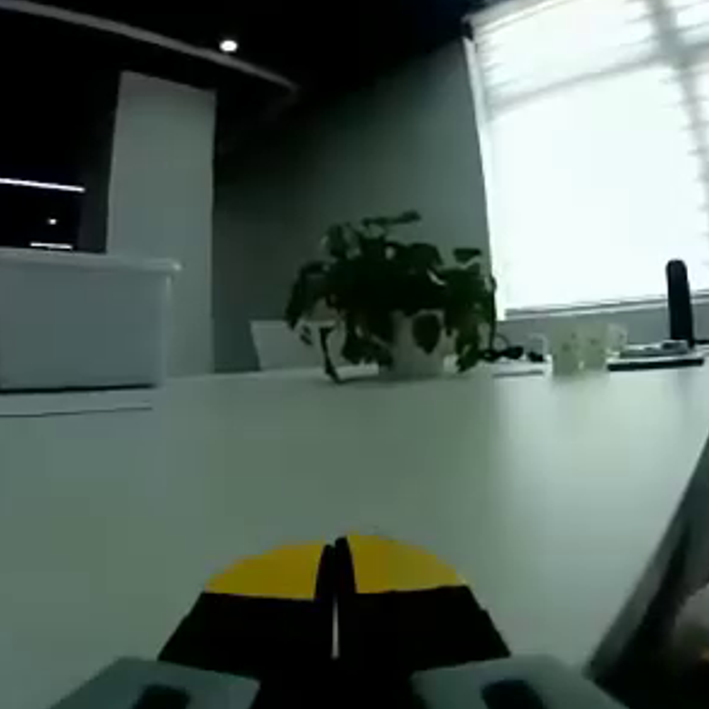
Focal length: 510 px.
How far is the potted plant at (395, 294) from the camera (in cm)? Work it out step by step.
True size ≈ 39.3 cm
Edges: (289, 300), (494, 290)
Apparent size = √((494 − 289)² + (300 − 290)²) = 205 px
Depth = focal length × true size ÷ apparent size = 510 × 39.3 ÷ 205 = 97.8 cm
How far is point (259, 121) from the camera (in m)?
4.057
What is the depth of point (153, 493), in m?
0.245
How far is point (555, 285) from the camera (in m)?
2.328
